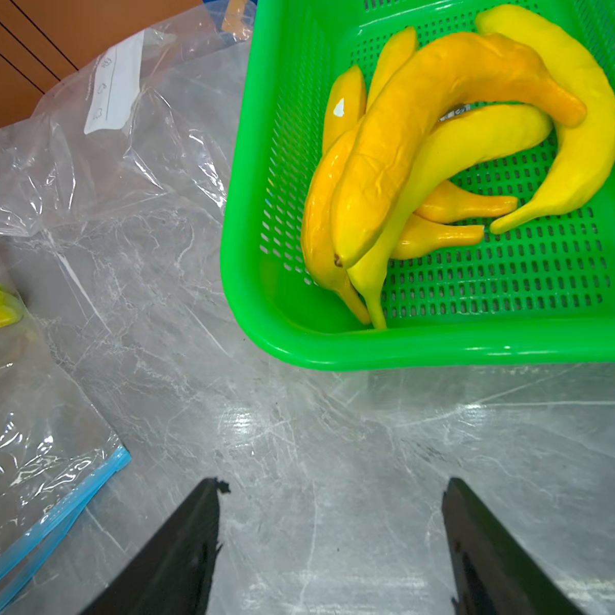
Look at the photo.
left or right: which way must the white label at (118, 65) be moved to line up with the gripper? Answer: right
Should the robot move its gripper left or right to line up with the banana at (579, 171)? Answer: right
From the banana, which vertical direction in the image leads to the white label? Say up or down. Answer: up
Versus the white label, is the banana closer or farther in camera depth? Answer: closer
